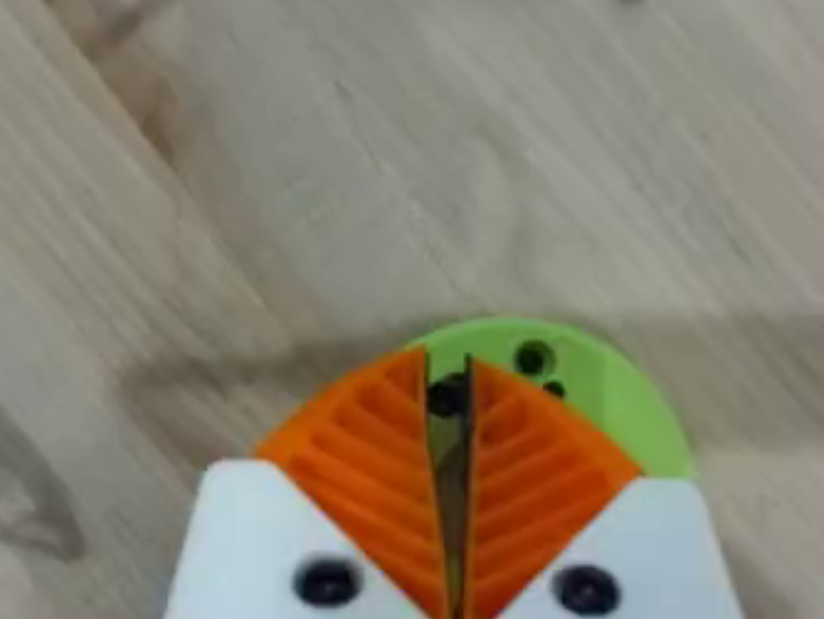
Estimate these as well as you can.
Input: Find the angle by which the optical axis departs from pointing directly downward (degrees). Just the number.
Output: 4
